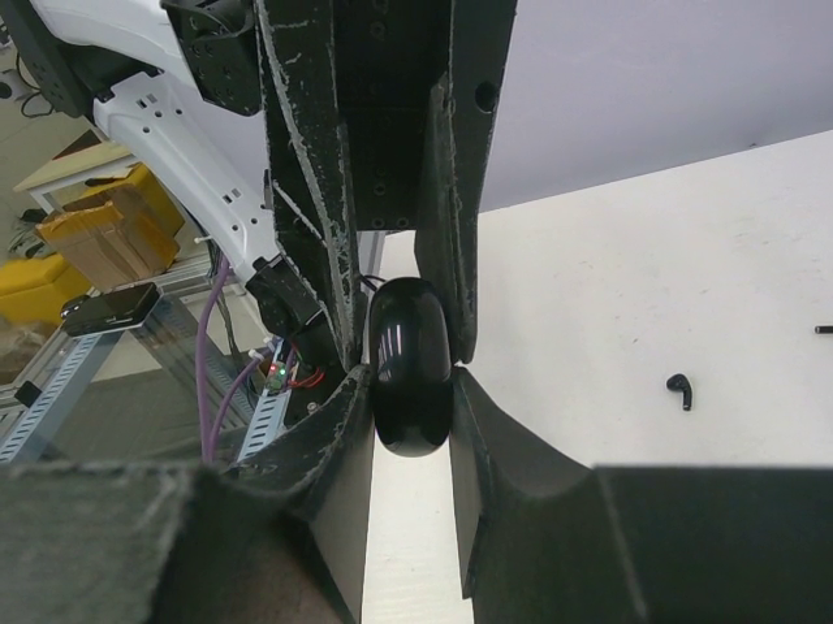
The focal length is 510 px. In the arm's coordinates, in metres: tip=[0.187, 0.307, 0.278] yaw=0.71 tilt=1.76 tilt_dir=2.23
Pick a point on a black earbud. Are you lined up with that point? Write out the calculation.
Black earbud: at (678, 382)
Going straight down, the gripper lands at: (413, 375)
Error right in the image ≈ 0.148 m
Error up in the image ≈ 0.181 m
Image right, in the arm's axes = (cos(yaw), sin(yaw)) = (cos(0.71), sin(0.71)) = (0.758, 0.652)
Image up, in the arm's axes = (-sin(yaw), cos(yaw)) = (-0.652, 0.758)
Move = error right × image right + error up × image up = 0.148 × (0.758, 0.652) + 0.181 × (-0.652, 0.758) = (-0.006, 0.234) m
New position = tip + move = (0.187, 0.307) + (-0.006, 0.234) = (0.181, 0.541) m
Distance to move = √((-0.006)² + 0.234²) = 0.234 m
Lined up (within 0.02 m)? 0.234 ≥ 0.02, so no
